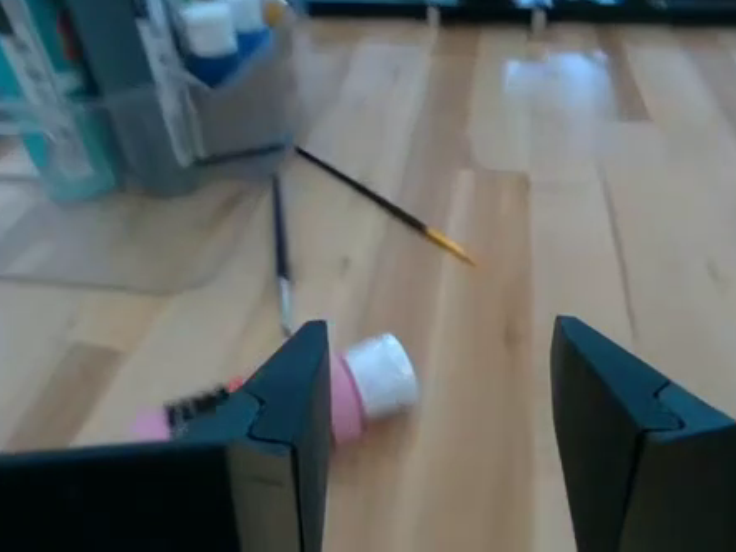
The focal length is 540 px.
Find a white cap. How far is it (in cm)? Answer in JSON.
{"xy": [206, 14], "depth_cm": 28.2}
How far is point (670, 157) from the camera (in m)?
0.35
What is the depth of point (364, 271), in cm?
27.5
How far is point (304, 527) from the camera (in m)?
0.07
